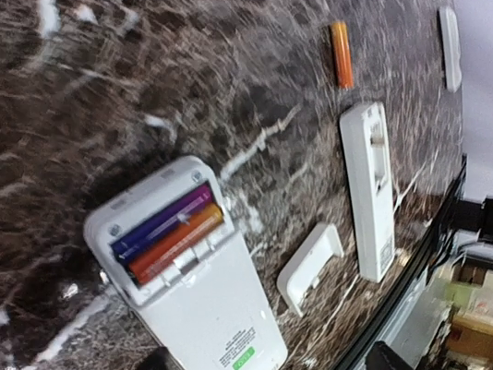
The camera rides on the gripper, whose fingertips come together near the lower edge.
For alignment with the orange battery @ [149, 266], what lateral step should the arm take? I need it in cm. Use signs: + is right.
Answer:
-4.3
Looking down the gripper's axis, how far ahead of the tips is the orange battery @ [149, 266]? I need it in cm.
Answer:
2.2
